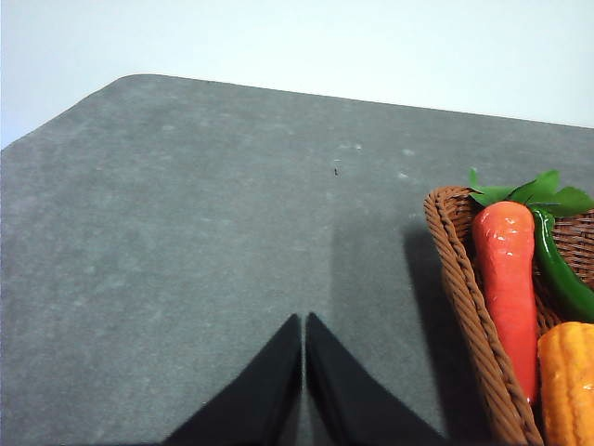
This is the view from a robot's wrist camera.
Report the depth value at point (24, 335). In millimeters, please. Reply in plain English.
Measured from the camera, point (24, 335) is 254 millimeters away.
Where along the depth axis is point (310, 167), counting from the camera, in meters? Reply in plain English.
From the viewpoint of this photo, point (310, 167) is 0.488 meters away.
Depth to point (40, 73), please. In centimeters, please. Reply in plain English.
Point (40, 73) has a depth from the camera of 73.5 centimeters.
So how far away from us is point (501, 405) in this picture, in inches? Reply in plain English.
In this image, the depth of point (501, 405) is roughly 7.0 inches.
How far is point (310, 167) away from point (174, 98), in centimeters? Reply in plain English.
As the crow flies, point (310, 167) to point (174, 98) is 28.4 centimeters.
